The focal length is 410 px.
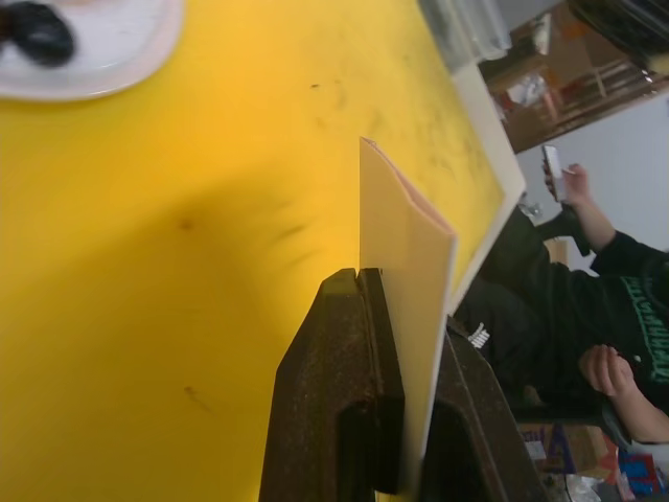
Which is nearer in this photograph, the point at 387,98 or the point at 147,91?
the point at 147,91

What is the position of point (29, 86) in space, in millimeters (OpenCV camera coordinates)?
(-70, -38, 97)

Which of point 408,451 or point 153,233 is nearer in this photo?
point 408,451

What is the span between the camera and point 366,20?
0.932 ft

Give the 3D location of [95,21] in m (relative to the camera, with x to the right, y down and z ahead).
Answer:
(-0.062, -0.060, 0.109)

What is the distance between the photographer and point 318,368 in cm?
6.2

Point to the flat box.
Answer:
(408,283)

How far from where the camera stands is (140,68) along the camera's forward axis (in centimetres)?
12.2

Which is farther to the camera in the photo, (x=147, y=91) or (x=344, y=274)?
(x=147, y=91)

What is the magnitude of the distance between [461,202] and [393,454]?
0.952 ft

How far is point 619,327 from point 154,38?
1022 millimetres

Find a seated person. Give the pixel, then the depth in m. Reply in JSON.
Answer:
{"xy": [617, 315], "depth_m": 0.873}

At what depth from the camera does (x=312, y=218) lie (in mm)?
176

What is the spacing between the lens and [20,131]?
10.2cm

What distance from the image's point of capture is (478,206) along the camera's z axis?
356mm

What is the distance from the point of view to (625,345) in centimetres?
85.1

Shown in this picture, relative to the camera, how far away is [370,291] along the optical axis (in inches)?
2.97

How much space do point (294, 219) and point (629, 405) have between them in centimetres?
95.3

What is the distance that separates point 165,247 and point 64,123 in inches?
1.63
